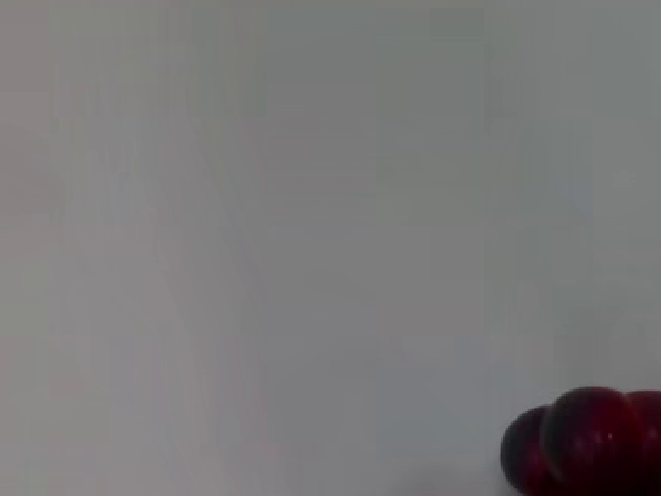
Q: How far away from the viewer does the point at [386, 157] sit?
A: I'd estimate 27.9 centimeters.
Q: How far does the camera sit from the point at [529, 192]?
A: Depth: 26.8 centimeters.
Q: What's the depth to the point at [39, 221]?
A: Maybe 29.3 centimeters.
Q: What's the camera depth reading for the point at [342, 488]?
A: 25.2 centimeters.
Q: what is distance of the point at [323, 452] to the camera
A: Roughly 25.6 centimeters.
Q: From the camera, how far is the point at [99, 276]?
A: Depth: 28.3 centimeters.
